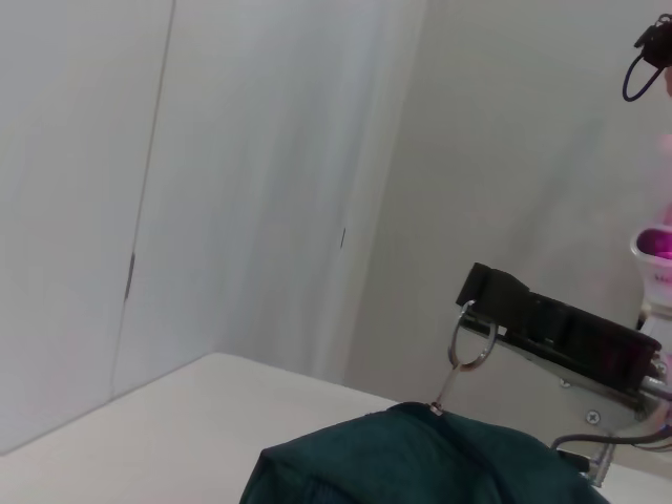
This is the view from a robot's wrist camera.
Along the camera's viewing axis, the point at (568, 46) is 147.8cm out.
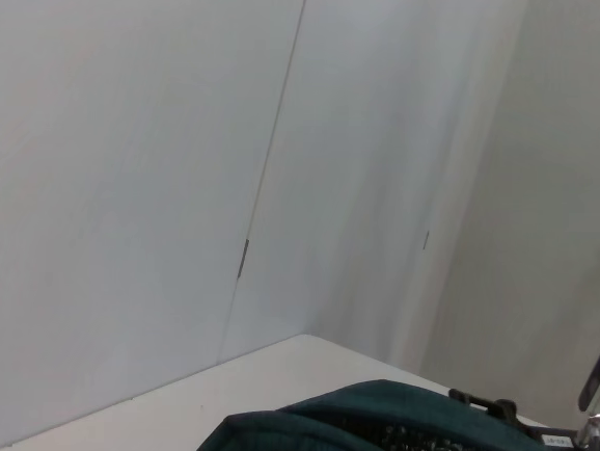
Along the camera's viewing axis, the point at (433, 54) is 102.1cm out.
